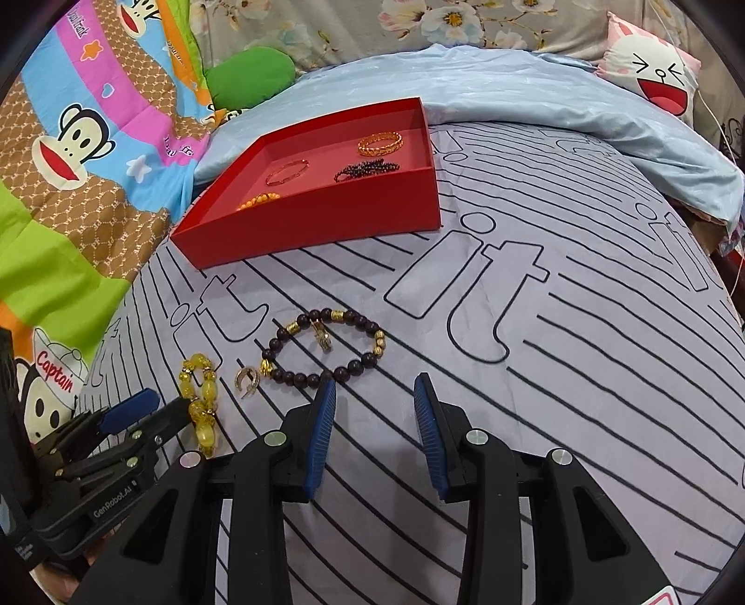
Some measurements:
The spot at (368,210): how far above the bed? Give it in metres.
It's 0.026 meters up.
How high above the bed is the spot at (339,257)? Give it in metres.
It's 0.000 meters up.
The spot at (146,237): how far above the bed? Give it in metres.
Its height is 0.019 meters.
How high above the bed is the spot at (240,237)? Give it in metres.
It's 0.027 meters up.
